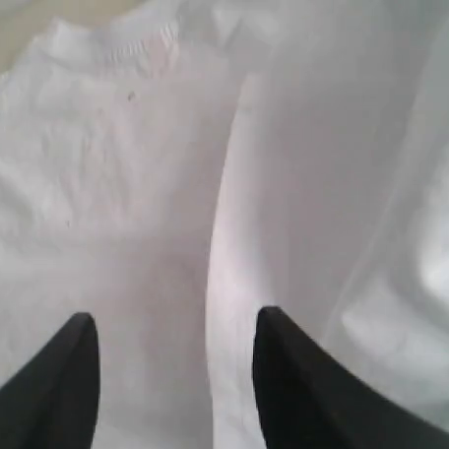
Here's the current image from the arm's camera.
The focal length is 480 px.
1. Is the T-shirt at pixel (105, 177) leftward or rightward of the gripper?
left
